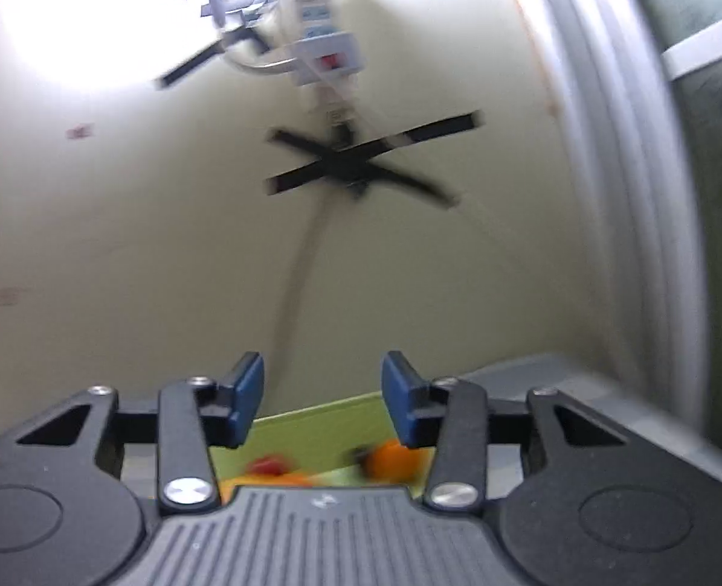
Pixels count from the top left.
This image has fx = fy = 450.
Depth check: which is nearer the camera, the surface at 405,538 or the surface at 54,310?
That's the surface at 405,538.
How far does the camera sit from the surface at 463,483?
I'd say 0.062 metres.
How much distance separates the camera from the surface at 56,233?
Roughly 0.488 metres from the viewpoint.
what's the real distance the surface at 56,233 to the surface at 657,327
About 0.745 metres, straight-line.
